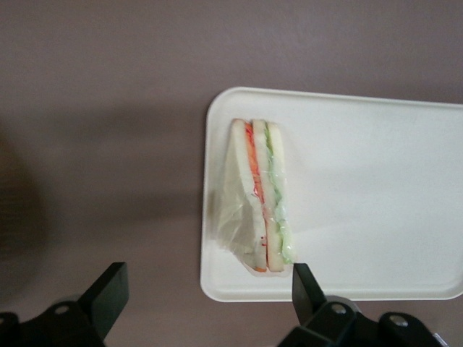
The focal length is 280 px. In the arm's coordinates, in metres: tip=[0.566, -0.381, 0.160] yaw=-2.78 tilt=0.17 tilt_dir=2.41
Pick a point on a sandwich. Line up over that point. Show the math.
Sandwich: at (255, 231)
Where the gripper would land: (210, 180)
Gap right in the image: about 0.035 m
Gap up in the image: about -0.013 m
Image right, in the arm's axes = (cos(yaw), sin(yaw)) = (cos(-2.78), sin(-2.78)) = (-0.935, -0.354)
Image up, in the arm's axes = (-sin(yaw), cos(yaw)) = (0.354, -0.935)
Move = gap right * image right + gap up * image up = 0.035 * (-0.935, -0.354) + (-0.013) * (0.354, -0.935) = (-0.037, 0.000) m
Target = tip + move = (0.566, -0.381) + (-0.037, 0.000) = (0.529, -0.381) m
Distance to move = sqrt((-0.037)^2 + 0.000^2) = 0.037 m
Lined up to begin with (within 0.02 m)? 0.037 >= 0.02, so no
